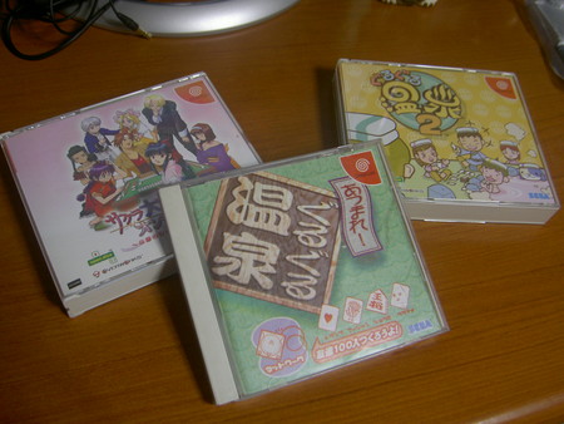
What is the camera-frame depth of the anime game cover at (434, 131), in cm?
40.6
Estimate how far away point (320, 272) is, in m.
0.325
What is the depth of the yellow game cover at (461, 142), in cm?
40.6
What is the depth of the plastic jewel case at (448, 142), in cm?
40.6
